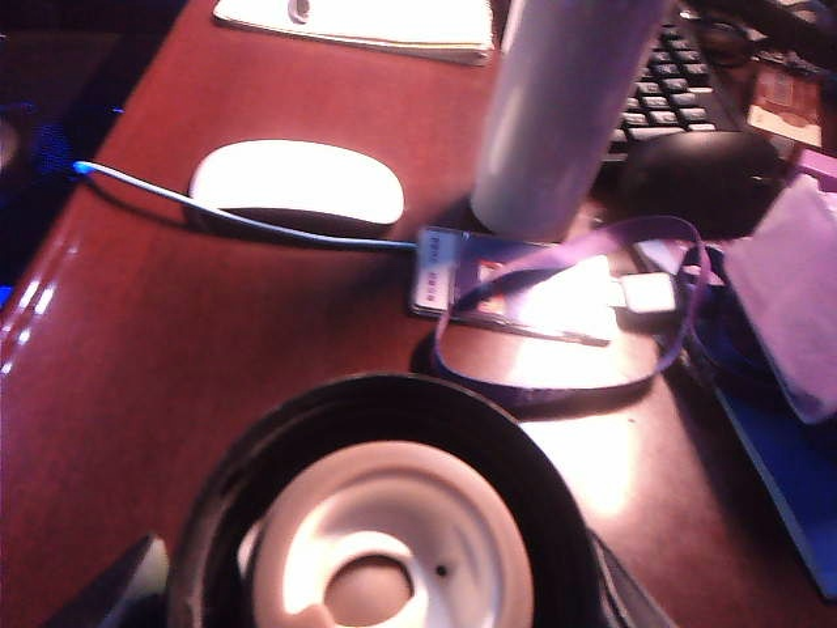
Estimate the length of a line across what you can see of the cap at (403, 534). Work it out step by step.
Real size ≈ 4.0 cm
Opposite edges: (255, 534), (519, 534)
Size in pixels = 519 - 255 = 264 px
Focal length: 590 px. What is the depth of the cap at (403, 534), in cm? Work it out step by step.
Distance = focal length × real size / size in pixels = 590 × 4.0 / 264 = 8.9 cm
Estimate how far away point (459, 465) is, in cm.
9.8
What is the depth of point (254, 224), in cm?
31.1
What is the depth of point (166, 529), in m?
0.212
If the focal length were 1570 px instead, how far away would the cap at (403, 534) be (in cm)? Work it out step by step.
Distance = focal length × real size / size in pixels = 1570 × 4.0 / 264 = 23.8 cm
